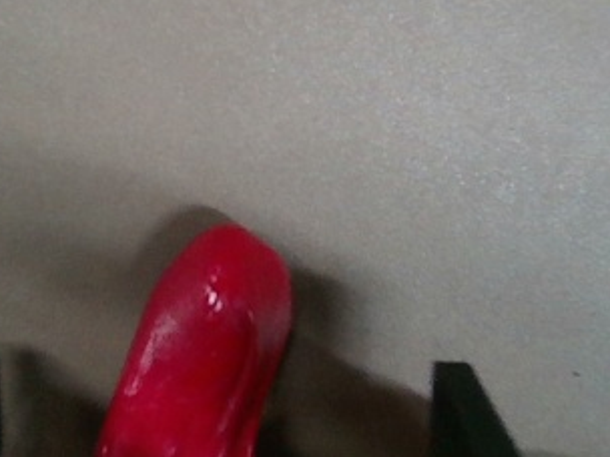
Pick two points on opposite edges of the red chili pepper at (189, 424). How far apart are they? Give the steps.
Physical span: about 2.7 cm
Endpoints: (115, 398), (253, 447)
Span in pixels = sqrt((253 - 115)^2 + (447 - 398)^2) = 146 px
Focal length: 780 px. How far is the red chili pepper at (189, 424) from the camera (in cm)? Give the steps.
Depth = focal length * physical span / span in pixels = 780 * 2.7 / 146 = 14.4 cm
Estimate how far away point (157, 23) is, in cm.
14.9
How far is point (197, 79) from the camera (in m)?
0.15
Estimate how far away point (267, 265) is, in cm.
14.6
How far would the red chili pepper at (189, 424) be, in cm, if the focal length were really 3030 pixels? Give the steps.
Depth = focal length * physical span / span in pixels = 3030 * 2.7 / 146 = 56.0 cm
